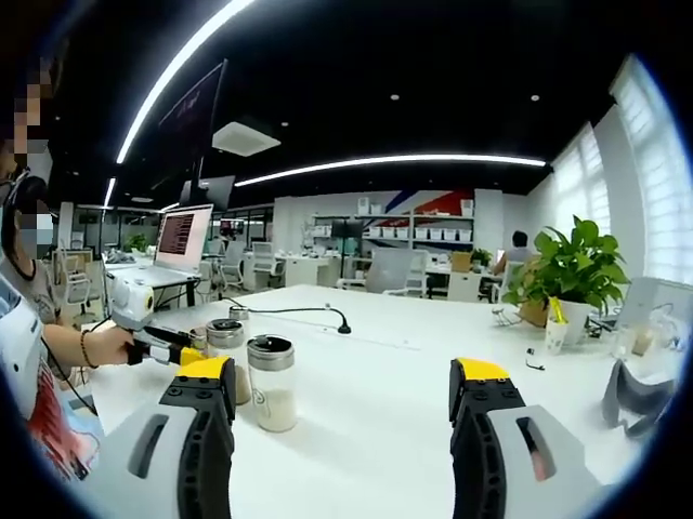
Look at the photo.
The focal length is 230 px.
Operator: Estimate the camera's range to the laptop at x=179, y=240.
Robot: 71.0cm.
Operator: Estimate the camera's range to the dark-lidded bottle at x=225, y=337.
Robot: 25.5cm.
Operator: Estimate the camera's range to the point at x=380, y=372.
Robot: 39.9cm.
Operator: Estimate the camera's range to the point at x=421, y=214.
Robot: 497.7cm.
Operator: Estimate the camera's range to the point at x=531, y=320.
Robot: 61.0cm.
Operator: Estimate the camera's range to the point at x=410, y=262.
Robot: 191.3cm.
